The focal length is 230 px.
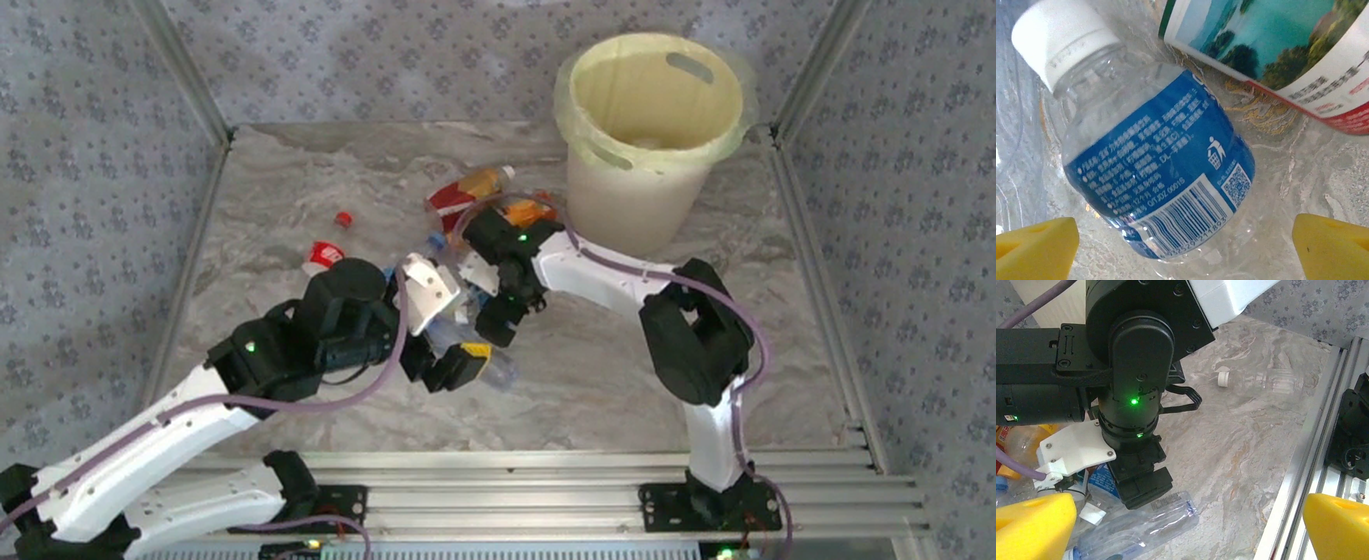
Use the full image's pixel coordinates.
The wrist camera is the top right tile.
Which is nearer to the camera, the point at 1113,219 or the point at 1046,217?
the point at 1113,219

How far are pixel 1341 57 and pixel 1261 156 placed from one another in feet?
0.254

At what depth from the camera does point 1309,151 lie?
0.139 meters

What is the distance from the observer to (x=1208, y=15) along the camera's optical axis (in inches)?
2.54

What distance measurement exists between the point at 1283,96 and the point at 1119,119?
0.061 m

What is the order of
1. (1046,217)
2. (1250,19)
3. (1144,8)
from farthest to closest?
(1046,217) > (1144,8) > (1250,19)

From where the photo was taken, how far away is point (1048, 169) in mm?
125

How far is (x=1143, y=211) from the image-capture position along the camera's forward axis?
0.068 meters

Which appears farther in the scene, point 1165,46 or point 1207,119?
point 1165,46

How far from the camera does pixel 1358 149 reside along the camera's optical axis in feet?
0.466

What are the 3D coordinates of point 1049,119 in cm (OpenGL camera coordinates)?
(-7.0, 1.1, -11.9)

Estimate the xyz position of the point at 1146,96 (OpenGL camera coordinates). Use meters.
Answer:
(-0.011, 0.013, -0.066)

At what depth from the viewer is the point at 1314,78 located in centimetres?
7.3

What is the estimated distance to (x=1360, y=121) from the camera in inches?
3.29

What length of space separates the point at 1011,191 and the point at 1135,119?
10.9 centimetres

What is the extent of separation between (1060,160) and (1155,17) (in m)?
0.091

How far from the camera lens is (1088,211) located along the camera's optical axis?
13.4cm
